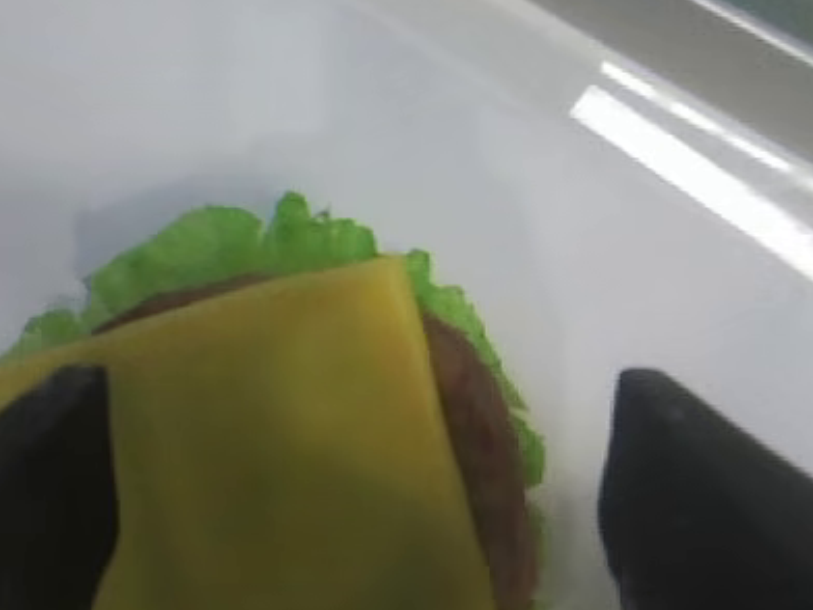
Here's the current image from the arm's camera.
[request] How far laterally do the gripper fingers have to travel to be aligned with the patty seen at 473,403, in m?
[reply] 0.018 m right
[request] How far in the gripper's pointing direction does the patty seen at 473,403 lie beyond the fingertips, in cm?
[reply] Approx. 3.5 cm
